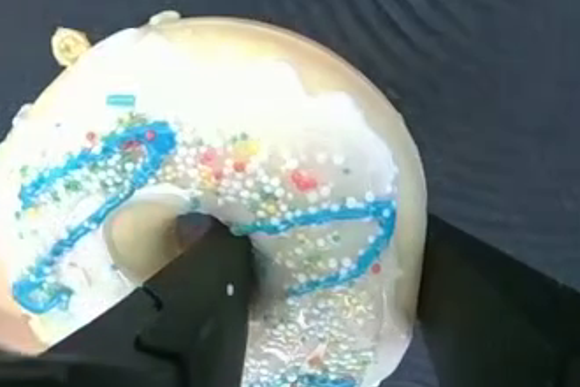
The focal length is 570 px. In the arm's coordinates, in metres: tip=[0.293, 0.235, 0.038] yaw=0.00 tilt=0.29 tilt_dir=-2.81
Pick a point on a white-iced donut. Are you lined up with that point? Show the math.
White-iced donut: at (222, 204)
Spot straight below the gripper: (328, 235)
Error right in the image ≈ -0.014 m
Error up in the image ≈ 0.016 m
Image right, in the arm's axes = (cos(yaw), sin(yaw)) = (cos(0.00), sin(0.00)) = (1.000, 0.000)
Image up, in the arm's axes = (-sin(yaw), cos(yaw)) = (0.000, 1.000)
Move = error right * image right + error up * image up = -0.014 * (1.000, 0.000) + 0.016 * (0.000, 1.000) = (-0.014, 0.016) m
Target = tip + move = (0.293, 0.235) + (-0.014, 0.016) = (0.279, 0.251) m
Distance to move = sqrt((-0.014)^2 + 0.016^2) = 0.021 m
Lined up (within 0.02 m)? 0.021 >= 0.02, so no
